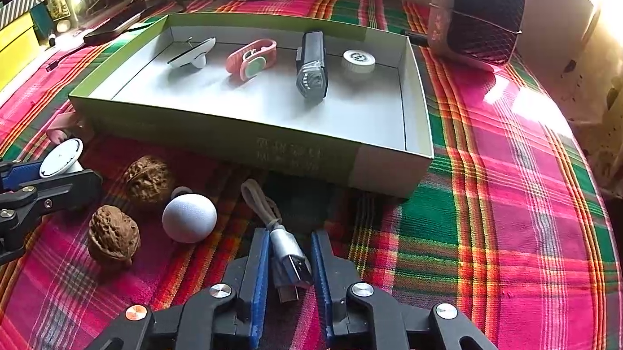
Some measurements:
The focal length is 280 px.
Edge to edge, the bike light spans 21 millimetres.
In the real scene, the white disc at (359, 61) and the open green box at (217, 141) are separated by 129 millimetres, point to point.
